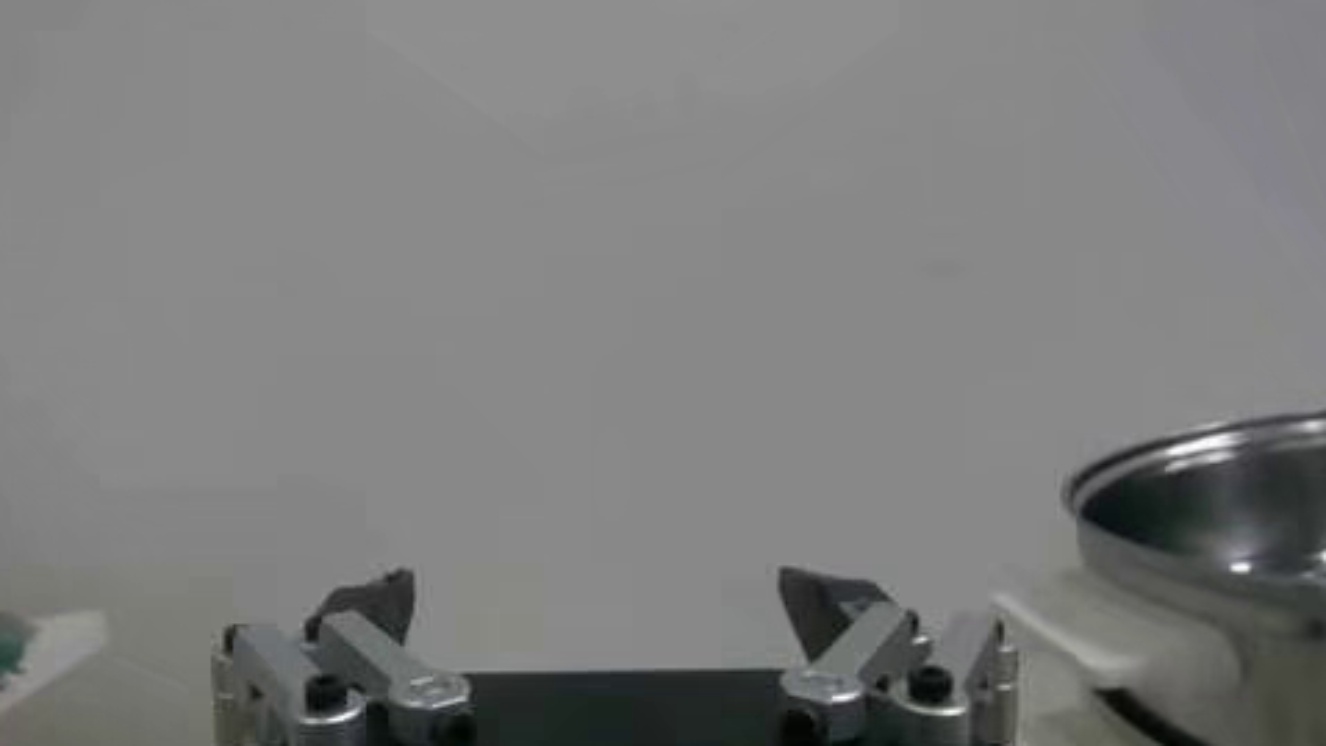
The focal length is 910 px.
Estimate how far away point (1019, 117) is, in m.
0.603
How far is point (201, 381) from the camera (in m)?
0.669
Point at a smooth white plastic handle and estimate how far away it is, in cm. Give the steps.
Pixel: (1127, 642)
Endpoints: (1002, 593), (1229, 689)
Size in pixels = sqrt((1229 - 1002)^2 + (689 - 593)^2) = 246 px
True size: about 8.4 cm
Depth = focal length * true size / size in pixels = 910 * 8.4 / 246 = 31.1 cm
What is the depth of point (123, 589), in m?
0.684
